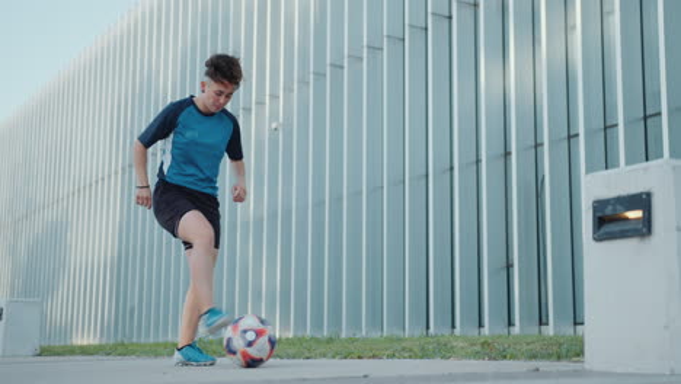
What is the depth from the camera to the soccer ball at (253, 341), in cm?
516.8
